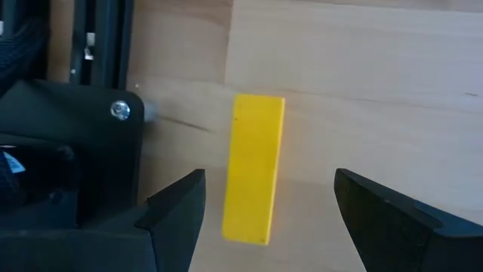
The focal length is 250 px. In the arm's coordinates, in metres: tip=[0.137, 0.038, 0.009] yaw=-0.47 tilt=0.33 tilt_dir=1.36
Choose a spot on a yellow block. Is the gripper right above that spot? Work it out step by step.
Yellow block: pixel (257, 122)
Spot straight below the gripper: (266, 172)
Gap right in the picture ≈ -0.004 m
Gap up in the picture ≈ 0.028 m
Picture right, in the arm's axes = (cos(yaw), sin(yaw)) = (cos(-0.47), sin(-0.47)) = (0.892, -0.453)
Picture up, in the arm's axes = (-sin(yaw), cos(yaw)) = (0.453, 0.892)
Move = gap right * picture right + gap up * picture up = -0.004 * (0.892, -0.453) + 0.028 * (0.453, 0.892) = (0.009, 0.027) m
New position = tip + move = (0.137, 0.038) + (0.009, 0.027) = (0.146, 0.065) m
Distance to move = sqrt(0.009^2 + 0.027^2) = 0.028 m
Lined up (within 0.02 m)? 0.028 >= 0.02, so no
